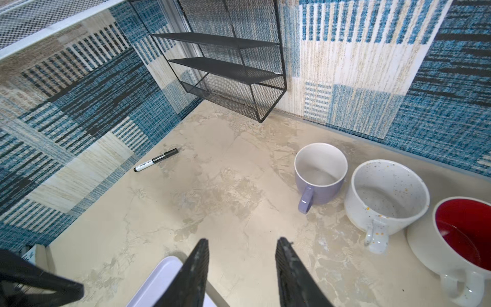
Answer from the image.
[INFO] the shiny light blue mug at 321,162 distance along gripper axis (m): 0.253
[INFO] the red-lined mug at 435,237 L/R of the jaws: right
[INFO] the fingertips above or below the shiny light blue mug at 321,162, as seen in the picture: below
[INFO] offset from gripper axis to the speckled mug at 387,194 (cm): right by 26.2, down by 11.6
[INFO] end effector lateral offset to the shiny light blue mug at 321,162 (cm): right by 17.0
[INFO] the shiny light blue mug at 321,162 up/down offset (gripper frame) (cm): down by 9.7
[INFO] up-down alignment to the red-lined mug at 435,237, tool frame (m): down by 0.100
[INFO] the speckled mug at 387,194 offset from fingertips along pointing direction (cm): 17.8
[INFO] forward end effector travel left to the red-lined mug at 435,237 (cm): 8.4
